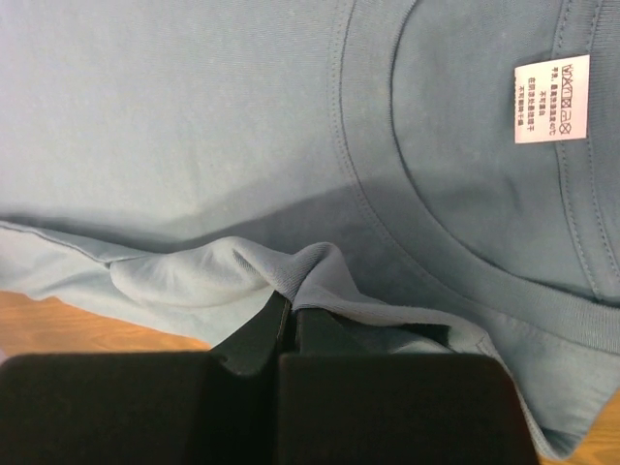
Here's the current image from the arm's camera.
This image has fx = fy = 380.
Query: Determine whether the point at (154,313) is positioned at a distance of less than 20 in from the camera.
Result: yes
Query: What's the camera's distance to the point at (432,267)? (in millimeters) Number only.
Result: 179
